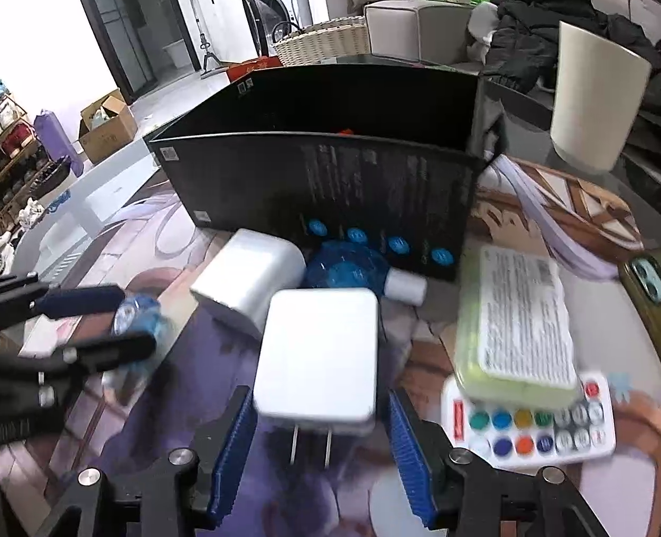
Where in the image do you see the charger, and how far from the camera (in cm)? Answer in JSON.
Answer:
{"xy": [318, 354], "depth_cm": 11.5}

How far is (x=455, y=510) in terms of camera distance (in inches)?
2.12

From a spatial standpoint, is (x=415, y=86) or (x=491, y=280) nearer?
(x=491, y=280)

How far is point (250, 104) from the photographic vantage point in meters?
0.226

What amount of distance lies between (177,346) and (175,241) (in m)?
0.089

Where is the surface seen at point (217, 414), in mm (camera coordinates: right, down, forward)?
(-52, 65, 131)

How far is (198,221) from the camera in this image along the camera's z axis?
20.8 cm

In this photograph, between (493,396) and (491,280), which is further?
(491,280)

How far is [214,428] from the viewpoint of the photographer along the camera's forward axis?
0.082 metres

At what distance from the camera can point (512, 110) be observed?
34.3cm

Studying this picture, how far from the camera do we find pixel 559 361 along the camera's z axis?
0.100 m

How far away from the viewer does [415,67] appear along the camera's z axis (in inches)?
7.17

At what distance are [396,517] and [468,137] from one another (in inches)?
8.94

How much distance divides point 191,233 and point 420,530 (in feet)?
0.728

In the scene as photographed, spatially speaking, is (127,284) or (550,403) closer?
(550,403)

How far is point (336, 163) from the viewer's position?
0.441 feet

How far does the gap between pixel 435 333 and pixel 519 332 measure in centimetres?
4.1

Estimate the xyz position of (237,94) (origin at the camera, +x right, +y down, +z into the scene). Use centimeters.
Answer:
(-6.7, -13.4, 21.2)
